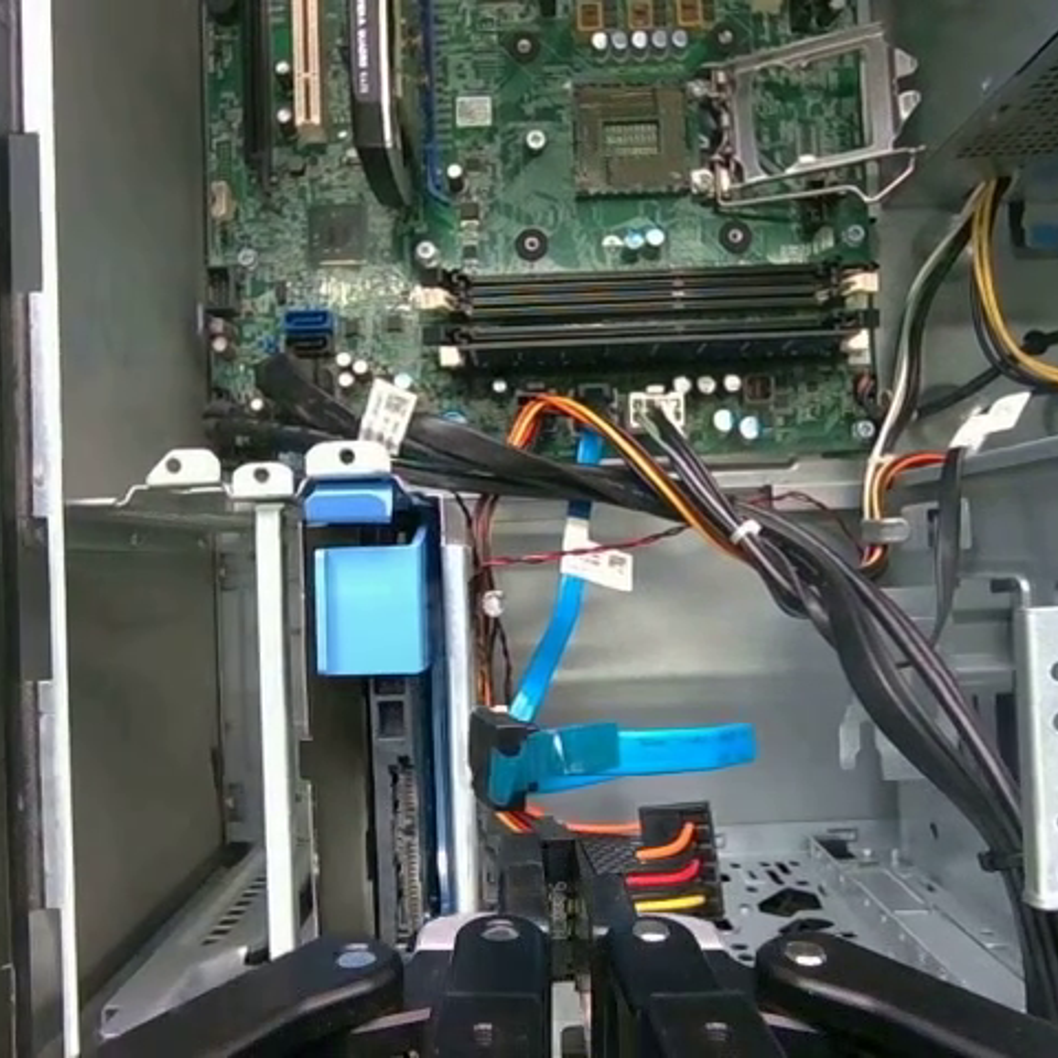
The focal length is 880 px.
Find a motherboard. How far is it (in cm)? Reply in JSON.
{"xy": [468, 210], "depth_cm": 32.0}
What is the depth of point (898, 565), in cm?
28.9
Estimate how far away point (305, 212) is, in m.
0.322
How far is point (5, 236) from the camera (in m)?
0.167
